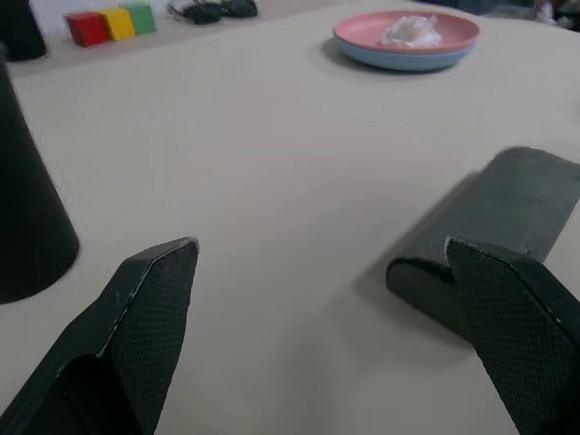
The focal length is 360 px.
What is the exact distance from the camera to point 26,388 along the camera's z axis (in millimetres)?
53

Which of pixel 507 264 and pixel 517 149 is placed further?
pixel 517 149

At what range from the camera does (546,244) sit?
18.1 cm

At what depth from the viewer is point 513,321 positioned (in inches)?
2.80

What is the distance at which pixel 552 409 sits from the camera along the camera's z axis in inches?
2.42

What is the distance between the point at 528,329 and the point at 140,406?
7.3 centimetres

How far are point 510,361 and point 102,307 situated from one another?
0.079 m

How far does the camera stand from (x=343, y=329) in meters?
0.176

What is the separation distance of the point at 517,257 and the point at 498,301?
1.0 centimetres

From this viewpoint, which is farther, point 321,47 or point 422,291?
point 321,47

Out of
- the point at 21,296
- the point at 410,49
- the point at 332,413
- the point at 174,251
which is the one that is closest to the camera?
the point at 174,251

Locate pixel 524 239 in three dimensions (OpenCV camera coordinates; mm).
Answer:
(118, 10, 180)

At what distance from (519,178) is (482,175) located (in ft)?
0.071

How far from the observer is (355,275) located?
204mm

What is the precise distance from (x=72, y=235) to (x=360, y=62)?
0.417 m

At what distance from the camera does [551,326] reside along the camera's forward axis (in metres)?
0.061

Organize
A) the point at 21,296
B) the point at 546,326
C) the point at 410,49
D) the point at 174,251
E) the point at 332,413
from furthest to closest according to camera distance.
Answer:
the point at 410,49
the point at 21,296
the point at 332,413
the point at 174,251
the point at 546,326

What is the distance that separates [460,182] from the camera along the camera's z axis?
0.889 ft

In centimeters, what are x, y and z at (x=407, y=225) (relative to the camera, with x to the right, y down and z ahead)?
(7.6, 0.4, 23.7)

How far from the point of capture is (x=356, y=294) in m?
0.193

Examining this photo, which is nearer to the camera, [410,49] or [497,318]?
[497,318]

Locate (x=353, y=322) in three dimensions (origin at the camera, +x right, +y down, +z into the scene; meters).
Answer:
(0.031, 0.052, 0.180)

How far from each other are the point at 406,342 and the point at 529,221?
0.095 m
